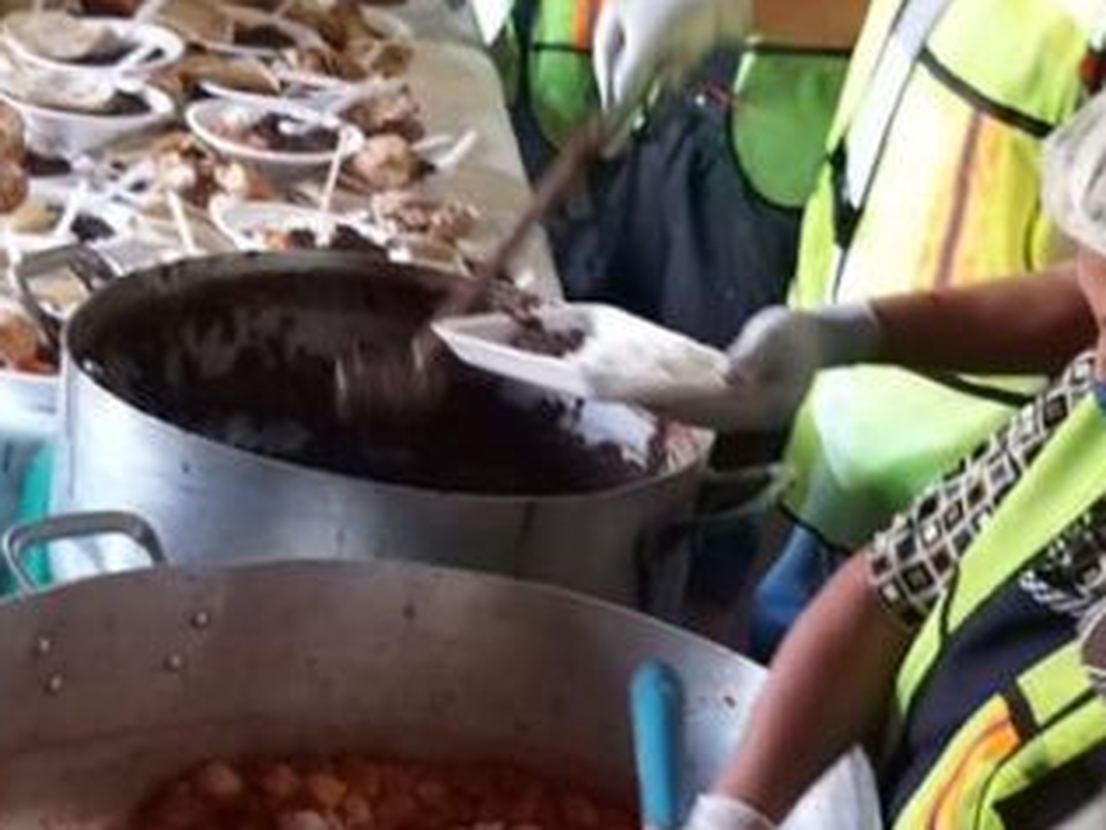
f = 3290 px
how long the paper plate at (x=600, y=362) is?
approximately 22cm
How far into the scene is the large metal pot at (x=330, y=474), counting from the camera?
approximately 225cm
